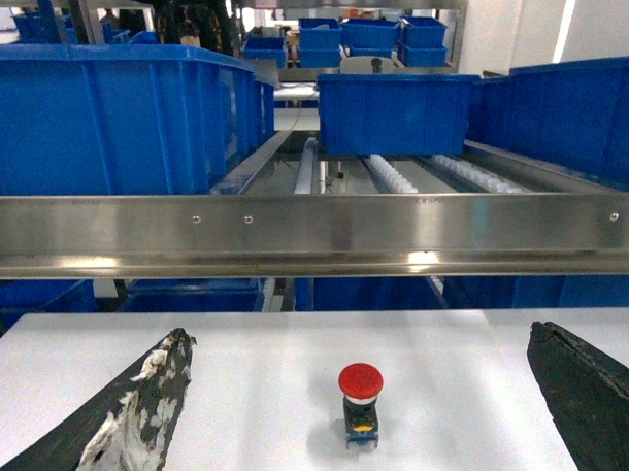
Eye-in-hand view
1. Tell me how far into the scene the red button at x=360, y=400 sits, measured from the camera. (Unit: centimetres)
34.5 cm.
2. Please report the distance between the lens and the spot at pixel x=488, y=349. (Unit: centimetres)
48.5 cm.
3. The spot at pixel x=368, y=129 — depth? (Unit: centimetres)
93.1 cm.
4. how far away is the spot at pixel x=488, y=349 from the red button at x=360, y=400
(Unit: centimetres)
21.9 cm.
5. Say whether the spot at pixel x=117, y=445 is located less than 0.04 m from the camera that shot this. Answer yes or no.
No.
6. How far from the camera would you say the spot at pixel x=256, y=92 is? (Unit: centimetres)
94.3 cm.
